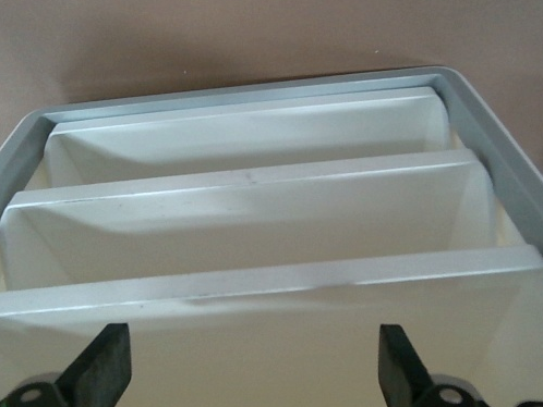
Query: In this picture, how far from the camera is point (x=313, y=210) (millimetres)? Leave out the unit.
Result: 228
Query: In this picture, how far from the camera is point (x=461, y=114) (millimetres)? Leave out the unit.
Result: 240
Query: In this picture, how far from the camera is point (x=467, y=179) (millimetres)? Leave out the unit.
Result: 216
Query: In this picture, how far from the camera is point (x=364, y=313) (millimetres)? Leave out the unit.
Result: 176
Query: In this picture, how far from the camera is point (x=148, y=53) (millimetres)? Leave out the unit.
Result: 268
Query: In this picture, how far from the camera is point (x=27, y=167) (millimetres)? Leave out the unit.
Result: 253
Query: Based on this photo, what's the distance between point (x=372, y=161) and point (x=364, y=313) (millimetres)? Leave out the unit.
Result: 83
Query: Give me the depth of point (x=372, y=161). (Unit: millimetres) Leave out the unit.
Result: 221
